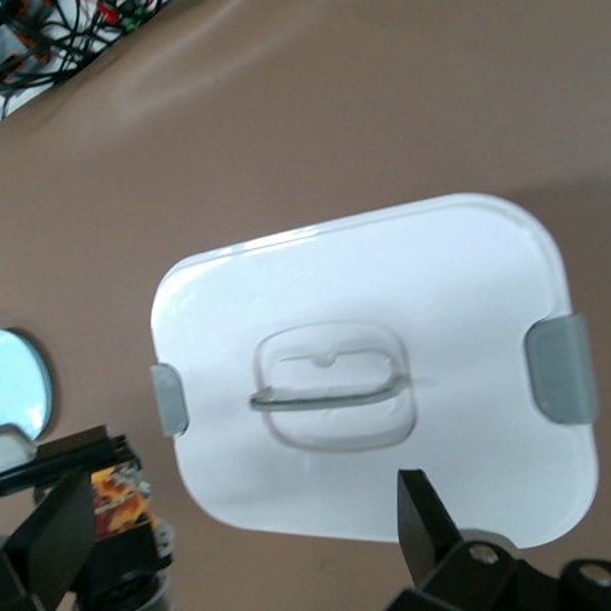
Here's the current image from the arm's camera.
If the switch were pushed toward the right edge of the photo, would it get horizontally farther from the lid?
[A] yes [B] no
[B] no
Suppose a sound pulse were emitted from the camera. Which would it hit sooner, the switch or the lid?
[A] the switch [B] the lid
[A] the switch
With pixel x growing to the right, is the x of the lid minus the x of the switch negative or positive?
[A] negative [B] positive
[B] positive
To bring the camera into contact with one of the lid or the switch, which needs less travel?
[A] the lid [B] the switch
[B] the switch
